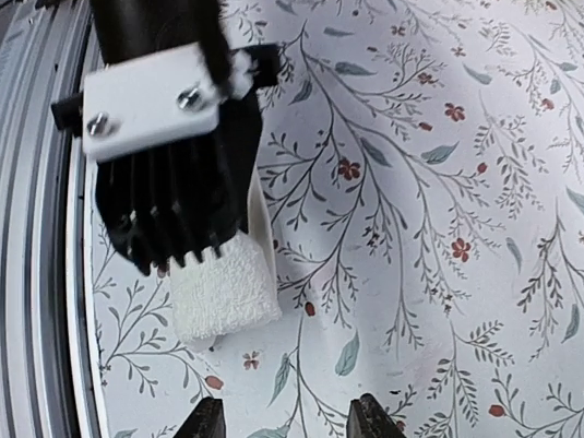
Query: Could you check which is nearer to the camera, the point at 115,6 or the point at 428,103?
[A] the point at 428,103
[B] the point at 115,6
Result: B
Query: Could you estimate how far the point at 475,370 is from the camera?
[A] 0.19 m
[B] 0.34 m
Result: A
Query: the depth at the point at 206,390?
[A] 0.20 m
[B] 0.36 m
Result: A
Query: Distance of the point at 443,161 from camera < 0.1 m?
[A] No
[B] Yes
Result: A
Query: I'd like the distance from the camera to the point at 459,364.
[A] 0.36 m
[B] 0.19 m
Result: B
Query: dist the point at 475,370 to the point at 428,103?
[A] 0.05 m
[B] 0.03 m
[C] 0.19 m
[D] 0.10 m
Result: C
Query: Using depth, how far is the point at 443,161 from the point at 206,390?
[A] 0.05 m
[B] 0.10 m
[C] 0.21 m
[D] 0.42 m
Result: C
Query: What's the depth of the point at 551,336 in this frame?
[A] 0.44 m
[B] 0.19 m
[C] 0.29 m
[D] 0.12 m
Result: B
